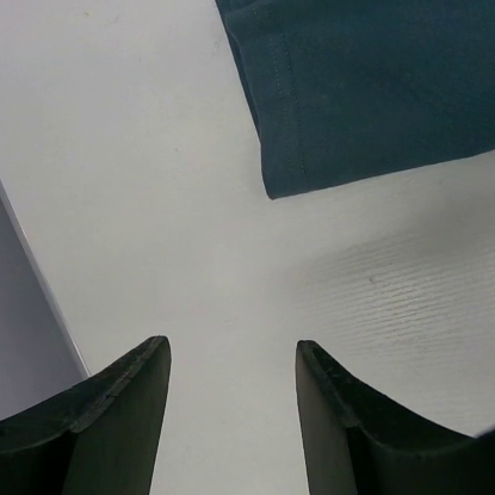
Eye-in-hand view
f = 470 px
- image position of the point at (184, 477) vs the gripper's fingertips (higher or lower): lower
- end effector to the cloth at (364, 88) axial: 117 millimeters
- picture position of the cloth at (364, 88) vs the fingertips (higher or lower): higher
